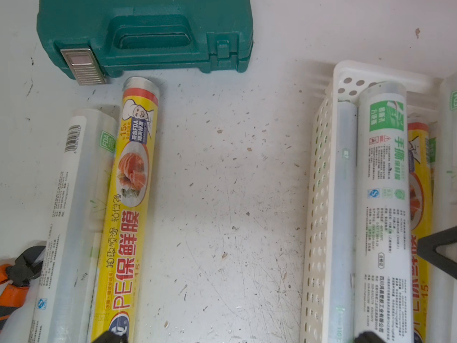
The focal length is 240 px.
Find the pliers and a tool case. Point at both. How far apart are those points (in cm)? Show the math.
Pliers: at (20, 273), depth ≈ 24.9 cm
Tool case: at (104, 32), depth ≈ 27.1 cm
Difference in the image plane ≈ 25.9 cm
Depth difference = 27.1 - 24.9 = 2.2 cm
Straight-line distance = sqrt(difference in the image plane^2 + depth difference^2) = sqrt(25.9^2 + 2.2^2) = 26.0 cm
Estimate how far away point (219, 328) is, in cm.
26.9
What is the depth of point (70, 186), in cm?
23.8
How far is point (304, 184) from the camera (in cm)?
31.4
